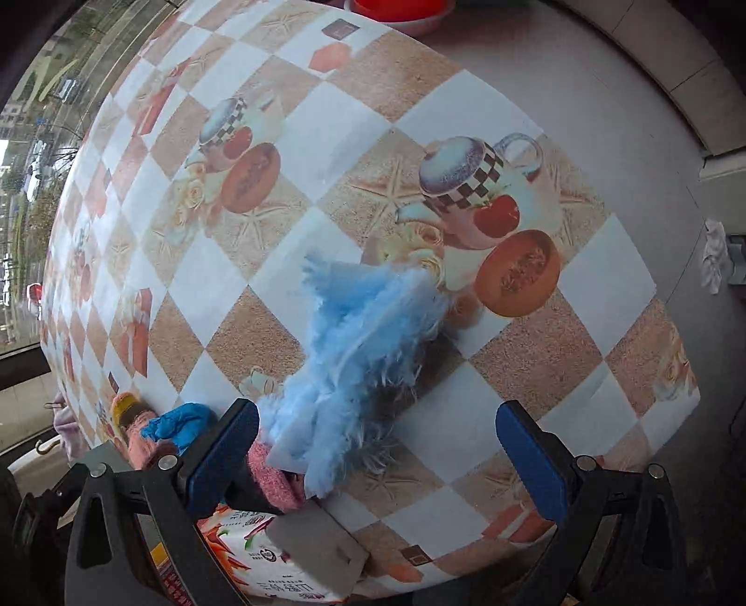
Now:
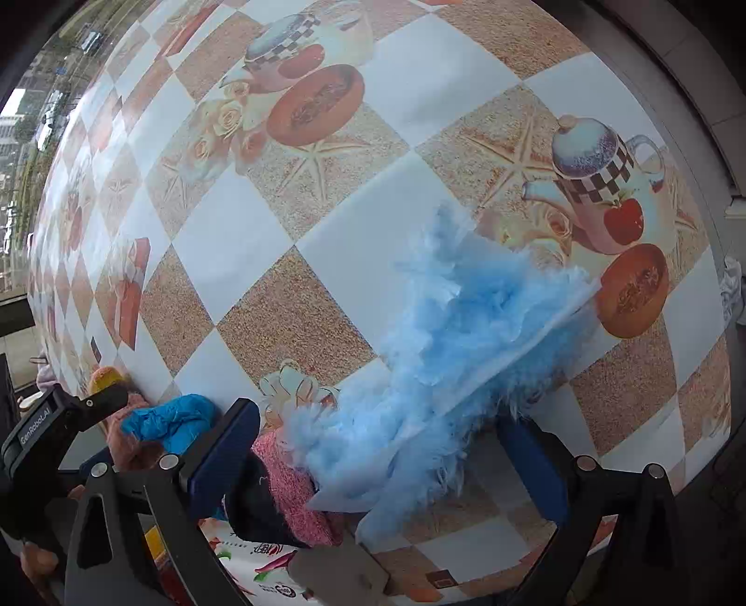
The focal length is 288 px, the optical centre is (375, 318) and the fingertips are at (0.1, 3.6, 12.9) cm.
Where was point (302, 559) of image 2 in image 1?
[278, 523]
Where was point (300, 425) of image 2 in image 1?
[263, 410]
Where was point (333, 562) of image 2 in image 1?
[306, 529]
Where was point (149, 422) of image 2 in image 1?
[161, 424]
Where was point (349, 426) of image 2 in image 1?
[290, 405]
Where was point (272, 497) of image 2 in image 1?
[249, 469]
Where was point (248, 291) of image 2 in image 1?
[224, 320]
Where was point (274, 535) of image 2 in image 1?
[256, 503]
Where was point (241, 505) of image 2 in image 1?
[232, 483]
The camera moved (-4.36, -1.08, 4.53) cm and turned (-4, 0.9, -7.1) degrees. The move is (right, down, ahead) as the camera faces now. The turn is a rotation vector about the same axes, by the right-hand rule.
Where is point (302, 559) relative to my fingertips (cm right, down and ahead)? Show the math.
Same point in image 1: (278, 523)
Lens distortion: too large to triangulate
Depth by eye ≈ 10.9 cm
Right of the camera ≈ -3.9 cm
Down from the camera ≈ 12.8 cm
From the fingertips = (right, down, depth) − fingertips = (-3.9, 12.8, 10.9) − (0.1, 3.6, 12.9) = (-4.0, 9.2, -2.0) cm
Between the fingers? no
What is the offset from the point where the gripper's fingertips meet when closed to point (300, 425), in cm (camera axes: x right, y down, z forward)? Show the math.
Same point in image 1: (263, 410)
Lens distortion: small
With the camera's turn undone = (263, 410) rotated by (4, -0.9, 7.1) degrees = (251, 374)
Shift in y = 374 − 425 = -51 px
Pixels from centre = 374 − 318 = 56 px
Depth = (focal length × move down − pixels from centre × move ahead) ÷ shift = (288 × (-1.08) − 56 × 4.53) ÷ (-51) = (-311.04 − 253.68) ÷ (-51) = -564.72 ÷ (-51) = 11.1 cm
Right of the camera ≈ -3.1 cm
Down from the camera ≈ 4.4 cm
From the fingertips = (right, down, depth) − fingertips = (-3.1, 4.4, 11.1) − (0.1, 3.6, 12.9) = (-3.2, 0.8, -1.8) cm
Between the fingers? maybe
